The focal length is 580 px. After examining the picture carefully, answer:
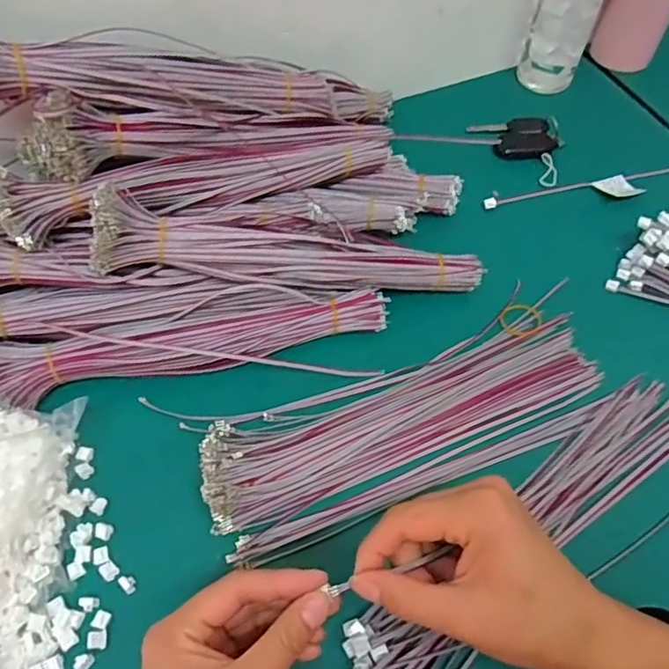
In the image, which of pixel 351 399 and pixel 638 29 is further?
pixel 638 29

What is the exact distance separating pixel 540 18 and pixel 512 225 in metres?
0.218

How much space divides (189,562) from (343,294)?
0.218 meters

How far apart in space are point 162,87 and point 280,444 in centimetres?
26.6

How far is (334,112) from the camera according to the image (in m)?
0.514

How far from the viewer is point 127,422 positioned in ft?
1.385

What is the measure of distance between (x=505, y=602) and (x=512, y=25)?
55.9 centimetres

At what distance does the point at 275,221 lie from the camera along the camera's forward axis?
44.1cm

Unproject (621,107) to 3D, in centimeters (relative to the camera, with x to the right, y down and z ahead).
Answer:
(30.0, -23.7, 61.1)

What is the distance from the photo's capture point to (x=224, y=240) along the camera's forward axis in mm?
416

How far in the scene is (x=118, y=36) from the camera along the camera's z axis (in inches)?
17.09

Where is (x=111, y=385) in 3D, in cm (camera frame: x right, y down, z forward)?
(-16.8, 3.9, 43.9)

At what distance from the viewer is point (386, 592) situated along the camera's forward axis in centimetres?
28.3

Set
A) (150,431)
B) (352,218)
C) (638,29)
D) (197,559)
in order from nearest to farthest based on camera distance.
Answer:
(197,559) < (150,431) < (352,218) < (638,29)

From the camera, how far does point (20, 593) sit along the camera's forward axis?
1.130 ft

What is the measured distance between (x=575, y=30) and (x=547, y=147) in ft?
0.433

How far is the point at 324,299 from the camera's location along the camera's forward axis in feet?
1.463

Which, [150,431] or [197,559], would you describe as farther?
[150,431]

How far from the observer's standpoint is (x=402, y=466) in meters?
0.412

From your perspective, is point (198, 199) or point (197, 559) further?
point (198, 199)

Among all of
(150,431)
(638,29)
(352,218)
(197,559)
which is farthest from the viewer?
(638,29)

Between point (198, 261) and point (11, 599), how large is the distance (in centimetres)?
23.9

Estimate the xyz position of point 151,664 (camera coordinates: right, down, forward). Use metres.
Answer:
(-0.085, 0.153, 0.271)
